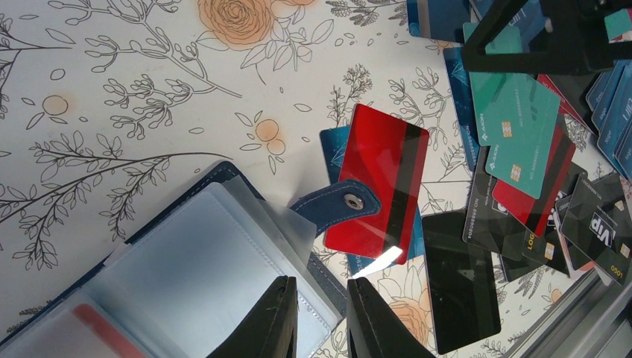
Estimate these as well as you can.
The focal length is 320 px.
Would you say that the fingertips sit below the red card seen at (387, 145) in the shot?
yes
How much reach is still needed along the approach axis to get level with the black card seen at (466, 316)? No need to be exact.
78 mm
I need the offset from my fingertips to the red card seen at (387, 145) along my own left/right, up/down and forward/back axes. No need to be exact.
right: 39 mm, then up: 7 mm, then forward: 113 mm
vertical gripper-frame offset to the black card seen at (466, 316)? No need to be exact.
down: 96 mm
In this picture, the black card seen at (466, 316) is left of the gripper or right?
right
